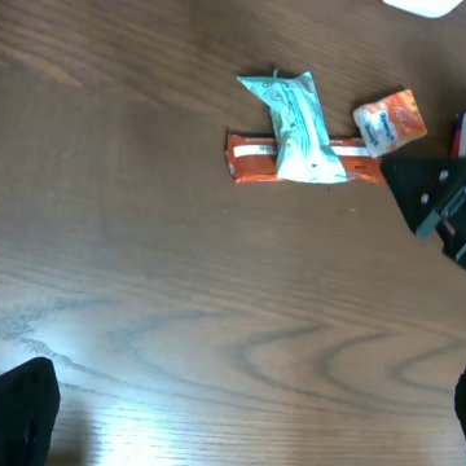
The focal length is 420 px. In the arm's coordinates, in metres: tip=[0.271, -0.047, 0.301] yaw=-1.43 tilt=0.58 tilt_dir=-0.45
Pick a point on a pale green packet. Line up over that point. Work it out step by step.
Pale green packet: at (310, 163)
Spot straight below the gripper: (137, 274)
Gap right in the picture ≈ 0.143 m
Gap up in the picture ≈ 0.102 m
Picture right, in the arm's axes = (cos(yaw), sin(yaw)) = (cos(-1.43), sin(-1.43)) = (0.140, -0.990)
Picture up, in the arm's axes = (-sin(yaw), cos(yaw)) = (0.990, 0.140)
Move = gap right · picture right + gap up · picture up = 0.143 · (0.140, -0.990) + 0.102 · (0.990, 0.140) = (0.121, -0.127) m
Goal = tip + move = (0.271, -0.047) + (0.121, -0.127) = (0.392, -0.174) m
Distance to move = √(0.121² + (-0.127)²) = 0.175 m
Lined up already (within 0.02 m)? 0.175 ≥ 0.02, so no
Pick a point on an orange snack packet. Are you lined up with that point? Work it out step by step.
Orange snack packet: at (249, 150)
Spot straight below the gripper: (137, 274)
Gap right in the picture ≈ 0.100 m
Gap up in the picture ≈ 0.118 m
Picture right, in the arm's axes = (cos(yaw), sin(yaw)) = (cos(-1.43), sin(-1.43)) = (0.140, -0.990)
Picture up, in the arm's axes = (-sin(yaw), cos(yaw)) = (0.990, 0.140)
Move = gap right · picture right + gap up · picture up = 0.100 · (0.140, -0.990) + 0.118 · (0.990, 0.140) = (0.131, -0.082) m
Goal = tip + move = (0.271, -0.047) + (0.131, -0.082) = (0.402, -0.129) m
Distance to move = √(0.131² + (-0.082)²) = 0.155 m
Lined up (within 0.02 m)? 0.155 ≥ 0.02, so no
